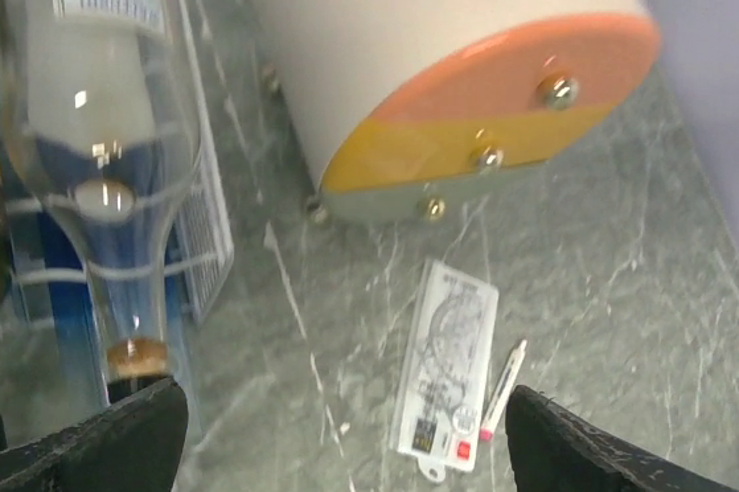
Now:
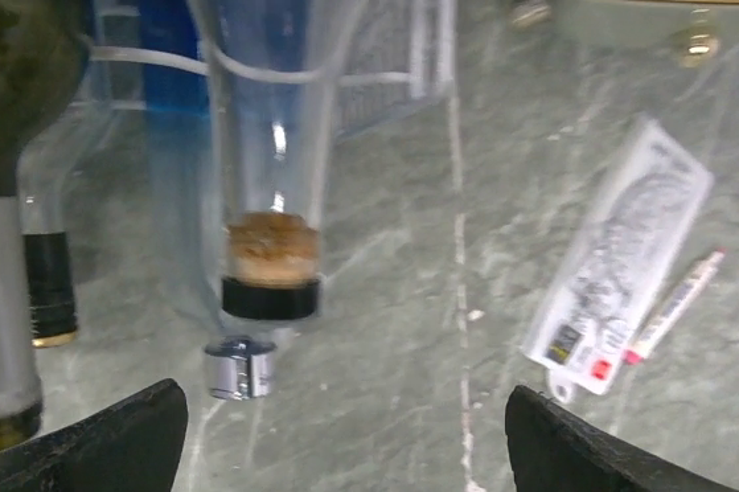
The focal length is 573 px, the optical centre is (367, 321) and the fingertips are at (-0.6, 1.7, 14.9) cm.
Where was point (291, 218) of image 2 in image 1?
[147, 338]
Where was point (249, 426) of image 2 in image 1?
out of view
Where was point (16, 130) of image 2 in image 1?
out of view
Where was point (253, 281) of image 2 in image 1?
[124, 378]
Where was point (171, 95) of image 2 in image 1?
[71, 310]
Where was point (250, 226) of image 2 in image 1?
[119, 345]
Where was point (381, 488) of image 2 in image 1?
out of view
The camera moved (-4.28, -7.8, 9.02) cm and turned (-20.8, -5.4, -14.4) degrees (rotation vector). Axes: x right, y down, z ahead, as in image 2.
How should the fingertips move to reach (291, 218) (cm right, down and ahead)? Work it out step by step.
Match in image 1: (147, 338)
Lens distortion: small
Corrected for the turn = (147, 338) rotated by (20.8, 5.4, 14.4) degrees = (223, 75)
Parallax in y = 75 - 218 = -143 px
Pixels from centre = 75 - 321 = -246 px
Depth = (focal length * move down - pixels from centre * move ahead) / parallax = (573 * (-7.8) - (-246) * 9.02) / (-143) = (-4469.4 - (-2218.92)) / (-143) = -2250.48 / (-143) = 15.7 cm
Right of the camera = (x - centre x) * depth / focal length = (291 - 367) * 15.7 / 573 = -2.1 cm
Down from the camera = (y - centre y) * depth / focal length = (218 - 321) * 15.7 / 573 = -2.8 cm
Offset = (right, down, depth) - fingertips = (-2.1, -2.8, 15.7) - (-0.6, 1.7, 14.9) = (-1.5, -4.5, 0.8) cm
Would closing now pinch that exact spot? no
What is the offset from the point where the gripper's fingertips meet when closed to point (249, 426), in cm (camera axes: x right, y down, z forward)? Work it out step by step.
Match in image 1: out of view, so can't triangulate
Depth ~ 32.5 cm
Right of the camera = (x - centre x) * depth / focal length = (249 - 367) * 32.5 / 573 = -6.7 cm
Down from the camera = (y - centre y) * depth / focal length = (426 - 321) * 32.5 / 573 = 6.0 cm
Offset = (right, down, depth) - fingertips = (-6.7, 6.0, 32.5) - (-0.6, 1.7, 14.9) = (-6.1, 4.3, 17.6) cm
Would closing now pinch that exact spot? no
